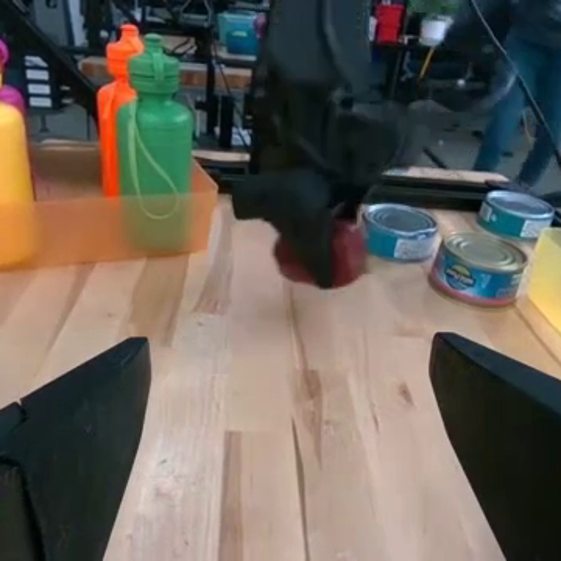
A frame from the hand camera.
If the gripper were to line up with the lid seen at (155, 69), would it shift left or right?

left

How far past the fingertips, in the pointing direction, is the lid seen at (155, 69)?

393 millimeters

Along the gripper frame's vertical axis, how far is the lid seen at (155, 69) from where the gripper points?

71 millimeters up

